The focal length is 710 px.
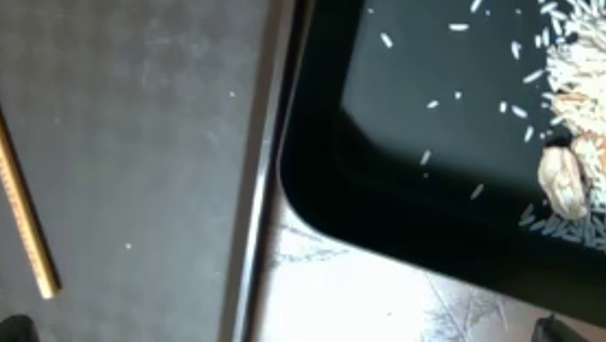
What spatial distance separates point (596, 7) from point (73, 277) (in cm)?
25.8

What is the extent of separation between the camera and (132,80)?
0.301 meters

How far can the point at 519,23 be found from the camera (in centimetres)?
25.1

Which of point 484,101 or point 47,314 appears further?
point 47,314

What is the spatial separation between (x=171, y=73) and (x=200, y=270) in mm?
90

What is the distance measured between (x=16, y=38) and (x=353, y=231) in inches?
6.83

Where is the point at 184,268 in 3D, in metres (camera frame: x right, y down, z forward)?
(-0.054, 0.044, 0.324)

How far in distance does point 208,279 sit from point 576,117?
0.554ft

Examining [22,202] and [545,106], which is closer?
[545,106]

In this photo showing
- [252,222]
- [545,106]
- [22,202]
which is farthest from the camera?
[22,202]

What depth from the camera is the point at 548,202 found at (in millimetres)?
268

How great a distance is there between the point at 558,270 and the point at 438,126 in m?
0.069

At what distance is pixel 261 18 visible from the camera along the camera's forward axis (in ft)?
0.906

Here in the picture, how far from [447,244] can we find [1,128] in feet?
0.685

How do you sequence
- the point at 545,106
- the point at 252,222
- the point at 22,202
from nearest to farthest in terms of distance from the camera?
the point at 545,106 < the point at 252,222 < the point at 22,202

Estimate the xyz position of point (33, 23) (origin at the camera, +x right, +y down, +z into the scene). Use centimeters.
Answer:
(-11.9, -6.6, 30.6)

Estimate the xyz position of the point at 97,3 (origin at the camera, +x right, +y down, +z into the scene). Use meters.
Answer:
(-0.088, -0.071, 0.294)

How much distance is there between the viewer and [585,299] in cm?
26.4

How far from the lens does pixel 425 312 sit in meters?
0.300

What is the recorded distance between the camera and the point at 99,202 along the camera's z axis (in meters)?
0.326

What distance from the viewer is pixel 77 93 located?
31.1 centimetres

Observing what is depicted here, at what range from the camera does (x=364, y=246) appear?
269 millimetres
